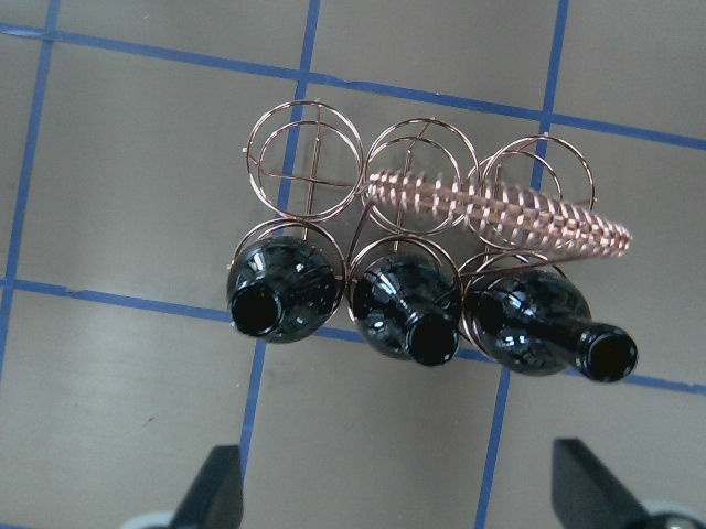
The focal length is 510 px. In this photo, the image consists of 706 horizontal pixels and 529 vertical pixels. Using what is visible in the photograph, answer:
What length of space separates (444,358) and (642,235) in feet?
1.168

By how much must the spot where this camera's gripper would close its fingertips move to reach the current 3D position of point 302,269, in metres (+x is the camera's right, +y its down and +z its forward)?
(-0.046, -0.055, 0.155)

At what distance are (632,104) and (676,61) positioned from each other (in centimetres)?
6.1

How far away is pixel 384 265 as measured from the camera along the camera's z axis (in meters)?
0.342

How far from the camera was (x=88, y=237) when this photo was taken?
1.584 ft

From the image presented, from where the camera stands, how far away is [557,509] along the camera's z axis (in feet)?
0.471

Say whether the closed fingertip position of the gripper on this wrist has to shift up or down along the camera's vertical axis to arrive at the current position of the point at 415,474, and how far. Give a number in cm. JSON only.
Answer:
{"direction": "down", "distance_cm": 14.7}

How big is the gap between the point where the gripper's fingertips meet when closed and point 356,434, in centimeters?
35.0

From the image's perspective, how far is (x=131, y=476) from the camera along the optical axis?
48.9 centimetres

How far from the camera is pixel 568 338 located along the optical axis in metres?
0.266

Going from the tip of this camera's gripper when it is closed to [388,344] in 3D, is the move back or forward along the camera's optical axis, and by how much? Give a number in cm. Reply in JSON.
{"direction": "forward", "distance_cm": 16.3}

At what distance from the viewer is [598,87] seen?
491 millimetres

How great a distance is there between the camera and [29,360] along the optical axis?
0.484 m

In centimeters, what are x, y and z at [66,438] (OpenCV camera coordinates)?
(-28.1, 17.0, 48.7)

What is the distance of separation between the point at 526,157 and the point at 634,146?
0.350 feet

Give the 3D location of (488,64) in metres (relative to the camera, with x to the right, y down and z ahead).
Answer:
(0.123, -0.189, 0.488)

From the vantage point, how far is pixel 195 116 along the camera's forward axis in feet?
1.584

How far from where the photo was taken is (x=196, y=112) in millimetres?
483

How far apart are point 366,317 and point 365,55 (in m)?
0.281

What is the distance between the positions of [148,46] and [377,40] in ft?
0.712

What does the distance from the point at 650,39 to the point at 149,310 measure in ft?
1.802

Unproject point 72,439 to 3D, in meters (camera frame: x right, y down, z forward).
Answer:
(-0.276, 0.171, 0.487)
